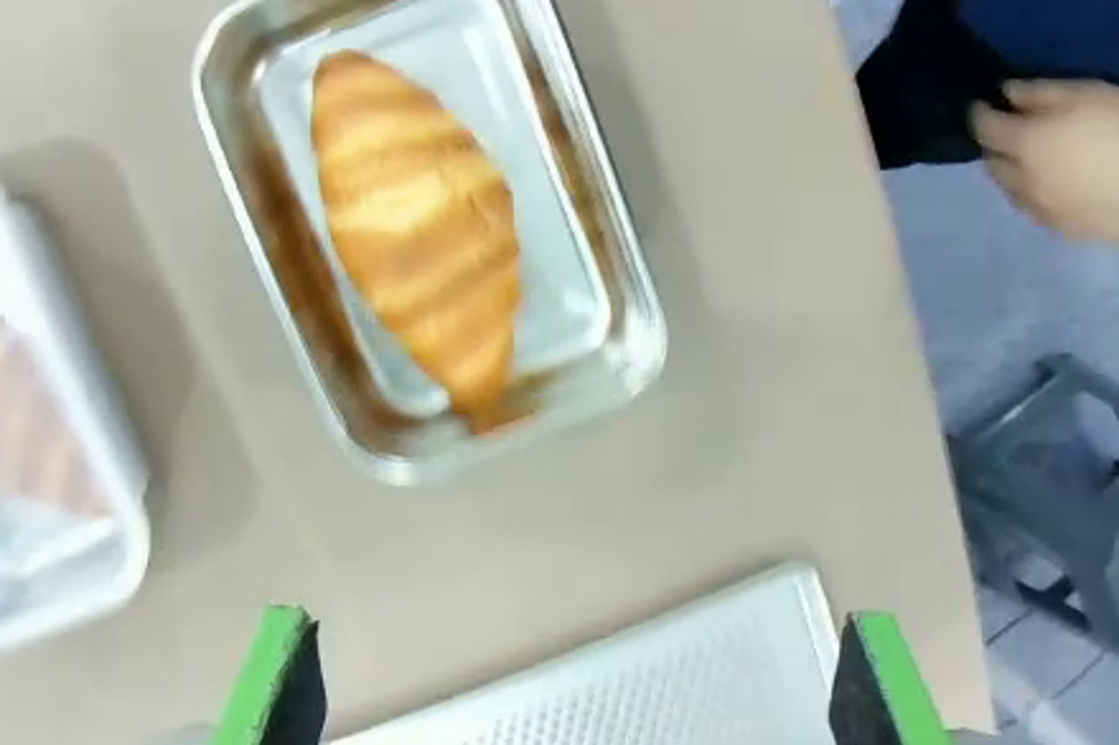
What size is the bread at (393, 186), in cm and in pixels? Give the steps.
True size: about 12.5 cm
Edges: (313, 84), (512, 338)
Size in the image = sqrt((512 - 313)^2 + (338 - 84)^2) = 323 px
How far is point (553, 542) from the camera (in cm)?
40.9
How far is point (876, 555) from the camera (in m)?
0.435
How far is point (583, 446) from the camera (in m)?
0.401
